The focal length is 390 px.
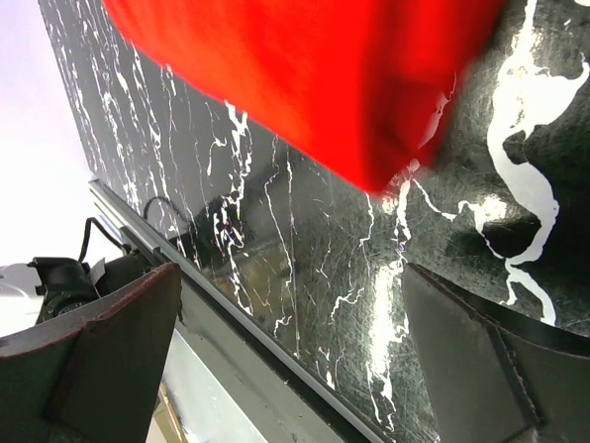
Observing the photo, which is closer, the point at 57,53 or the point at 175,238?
the point at 175,238

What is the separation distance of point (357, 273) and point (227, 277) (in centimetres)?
17.4

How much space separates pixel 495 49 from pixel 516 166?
36mm

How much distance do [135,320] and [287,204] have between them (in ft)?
0.442

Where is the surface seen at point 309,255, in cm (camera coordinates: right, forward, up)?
(0.8, 23.0, -2.0)

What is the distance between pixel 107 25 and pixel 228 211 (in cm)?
23.5

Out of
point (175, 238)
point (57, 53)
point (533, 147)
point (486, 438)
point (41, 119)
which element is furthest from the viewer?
point (41, 119)

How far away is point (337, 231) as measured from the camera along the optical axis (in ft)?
0.662

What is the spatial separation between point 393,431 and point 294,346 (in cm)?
9.0

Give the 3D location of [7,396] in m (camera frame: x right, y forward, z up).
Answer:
(-0.045, 0.060, -0.027)

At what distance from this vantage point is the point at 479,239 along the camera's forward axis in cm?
13.9

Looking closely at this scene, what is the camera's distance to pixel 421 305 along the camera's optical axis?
0.418 feet

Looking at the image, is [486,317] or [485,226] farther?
[485,226]

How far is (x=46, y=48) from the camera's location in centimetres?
62.2

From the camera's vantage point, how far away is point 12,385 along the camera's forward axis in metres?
0.061

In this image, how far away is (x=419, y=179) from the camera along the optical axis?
15.1 centimetres

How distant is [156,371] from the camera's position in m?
0.123

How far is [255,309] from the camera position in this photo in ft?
1.046

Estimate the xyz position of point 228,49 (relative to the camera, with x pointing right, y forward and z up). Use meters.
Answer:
(-0.030, 0.176, 0.078)

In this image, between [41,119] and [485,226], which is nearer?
[485,226]

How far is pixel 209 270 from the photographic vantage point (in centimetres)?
37.5

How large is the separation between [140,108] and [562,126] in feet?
1.189

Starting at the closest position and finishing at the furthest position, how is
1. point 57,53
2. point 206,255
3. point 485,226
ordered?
point 485,226 → point 206,255 → point 57,53
